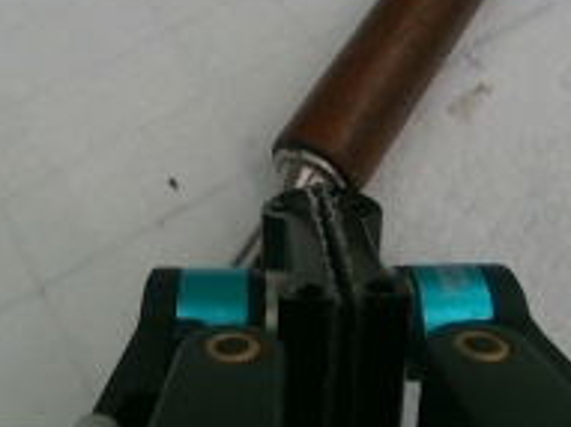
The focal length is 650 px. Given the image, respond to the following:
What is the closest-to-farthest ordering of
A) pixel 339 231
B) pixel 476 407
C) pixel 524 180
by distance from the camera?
pixel 476 407, pixel 339 231, pixel 524 180

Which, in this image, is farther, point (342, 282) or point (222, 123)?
point (222, 123)

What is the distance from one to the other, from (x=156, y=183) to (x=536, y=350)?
0.07 m

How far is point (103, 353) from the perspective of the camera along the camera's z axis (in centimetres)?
10.4

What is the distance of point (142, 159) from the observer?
0.402 feet

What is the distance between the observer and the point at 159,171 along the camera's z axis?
0.12 metres

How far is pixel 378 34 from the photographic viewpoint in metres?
0.11

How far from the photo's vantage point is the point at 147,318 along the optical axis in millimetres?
78

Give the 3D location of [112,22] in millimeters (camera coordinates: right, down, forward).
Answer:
(-38, -42, 139)

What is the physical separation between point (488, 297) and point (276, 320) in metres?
0.03

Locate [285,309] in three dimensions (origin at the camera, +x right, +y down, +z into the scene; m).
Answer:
(0.000, 0.011, 0.074)

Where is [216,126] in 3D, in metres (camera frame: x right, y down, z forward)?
(-0.014, -0.017, 0.126)

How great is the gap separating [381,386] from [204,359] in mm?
22

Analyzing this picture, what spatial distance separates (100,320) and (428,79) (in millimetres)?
70

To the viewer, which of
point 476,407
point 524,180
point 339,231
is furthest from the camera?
point 524,180

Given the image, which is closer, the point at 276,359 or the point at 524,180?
the point at 276,359

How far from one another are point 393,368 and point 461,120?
0.07m

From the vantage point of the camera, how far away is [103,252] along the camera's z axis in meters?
0.11

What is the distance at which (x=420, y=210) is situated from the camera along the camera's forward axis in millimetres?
117

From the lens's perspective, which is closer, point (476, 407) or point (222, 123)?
point (476, 407)

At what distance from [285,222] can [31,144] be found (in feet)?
0.20

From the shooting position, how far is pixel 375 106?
0.332 feet

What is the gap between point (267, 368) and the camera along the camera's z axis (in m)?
0.07
